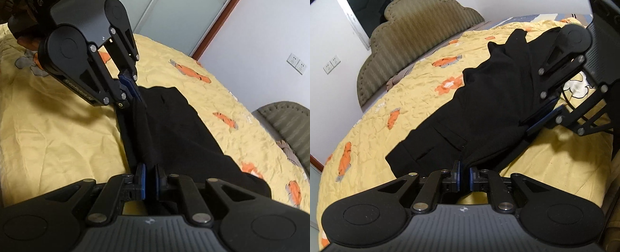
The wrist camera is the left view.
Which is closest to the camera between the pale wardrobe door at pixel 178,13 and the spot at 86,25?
the spot at 86,25
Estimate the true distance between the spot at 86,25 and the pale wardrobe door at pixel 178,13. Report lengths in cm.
131.9 centimetres
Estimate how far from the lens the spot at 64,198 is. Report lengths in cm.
6.6 centimetres
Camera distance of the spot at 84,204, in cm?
6.6 centimetres
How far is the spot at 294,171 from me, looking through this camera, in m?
0.552 metres
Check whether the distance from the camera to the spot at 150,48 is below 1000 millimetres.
yes
